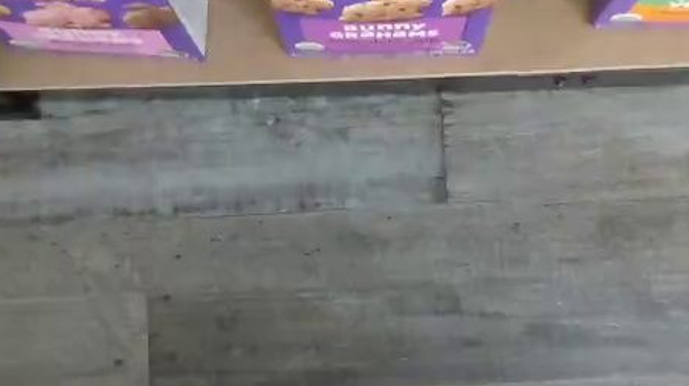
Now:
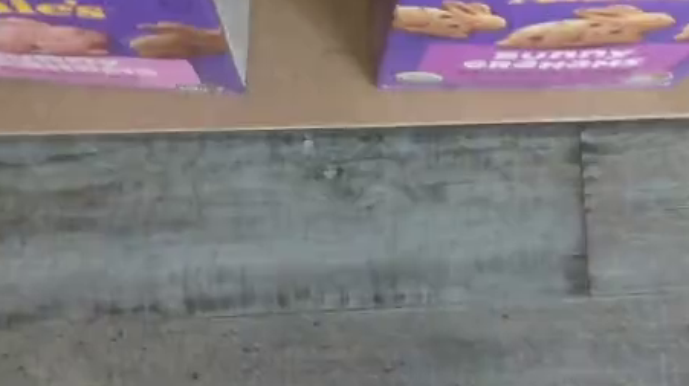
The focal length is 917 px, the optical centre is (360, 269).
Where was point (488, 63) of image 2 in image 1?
[343, 34]
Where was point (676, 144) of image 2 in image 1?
[506, 101]
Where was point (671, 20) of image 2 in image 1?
[428, 1]
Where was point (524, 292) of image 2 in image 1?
[402, 201]
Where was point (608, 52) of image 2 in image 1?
[411, 25]
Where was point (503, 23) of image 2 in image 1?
[332, 4]
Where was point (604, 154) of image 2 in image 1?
[457, 108]
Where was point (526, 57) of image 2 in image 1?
[363, 29]
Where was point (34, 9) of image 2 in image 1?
out of view
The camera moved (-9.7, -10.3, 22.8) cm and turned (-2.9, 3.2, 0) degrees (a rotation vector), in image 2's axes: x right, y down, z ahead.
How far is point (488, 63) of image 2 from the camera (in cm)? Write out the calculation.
Same point in image 1: (343, 34)
Lens distortion: small
Corrected for the turn = (343, 34) rotated by (2.9, -3.2, 0) degrees = (291, -17)
Disparity in x = 291 - 488 = -197 px
Pixels from centre = 291 - 360 = -69 px
Depth = (focal length · move right - pixels from centre · move ahead) / disparity = (917 · (-9.7) - (-69) · 22.8) / (-197) = (-8894.9 - (-1573.2)) / (-197) = -7321.7 / (-197) = 37.2 cm
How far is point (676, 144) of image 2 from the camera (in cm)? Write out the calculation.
Same point in image 1: (506, 101)
Lens distortion: small
Corrected for the turn = (506, 101) rotated by (2.9, -3.2, 0) degrees = (455, 54)
Disparity in x = 455 - 676 = -221 px
Pixels from centre = 455 - 360 = 95 px
Depth = (focal length · move right - pixels from centre · move ahead) / disparity = (917 · (-9.7) - 95 · 22.8) / (-221) = (-8894.9 - 2166) / (-221) = -11060.9 / (-221) = 50.0 cm
